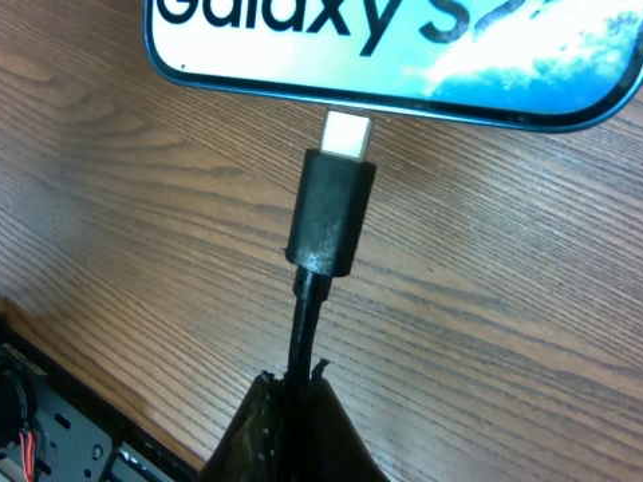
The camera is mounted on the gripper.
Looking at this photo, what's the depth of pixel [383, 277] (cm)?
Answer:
The image puts pixel [383, 277] at a depth of 26.4 cm.
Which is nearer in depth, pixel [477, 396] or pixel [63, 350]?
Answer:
Between pixel [477, 396] and pixel [63, 350], the one closer to the camera is pixel [477, 396].
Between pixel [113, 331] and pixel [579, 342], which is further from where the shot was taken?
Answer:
Of the two, pixel [579, 342] and pixel [113, 331], the farther is pixel [113, 331].
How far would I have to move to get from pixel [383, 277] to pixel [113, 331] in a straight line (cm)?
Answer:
Going straight from pixel [383, 277] to pixel [113, 331] covers 20.6 cm.
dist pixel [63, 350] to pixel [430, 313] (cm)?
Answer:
The segment joining pixel [63, 350] and pixel [430, 313] has a length of 28.0 cm.
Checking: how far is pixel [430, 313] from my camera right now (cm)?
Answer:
The range from the camera to pixel [430, 313] is 25.7 cm.
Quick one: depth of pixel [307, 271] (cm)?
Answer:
Pixel [307, 271] has a depth from the camera of 8.5 cm.
